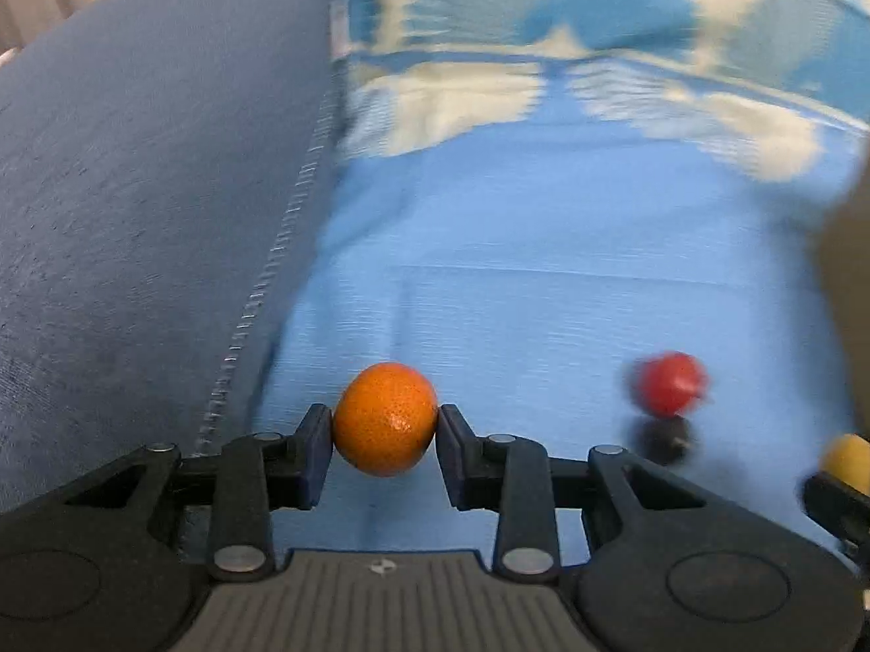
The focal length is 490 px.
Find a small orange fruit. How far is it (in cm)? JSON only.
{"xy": [386, 419], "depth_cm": 13.8}
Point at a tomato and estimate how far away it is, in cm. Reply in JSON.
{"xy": [669, 382], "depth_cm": 20.1}
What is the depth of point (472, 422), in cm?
22.4
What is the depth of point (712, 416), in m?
0.208
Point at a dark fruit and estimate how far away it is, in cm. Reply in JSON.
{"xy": [664, 438], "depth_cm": 19.0}
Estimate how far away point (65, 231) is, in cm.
13.1
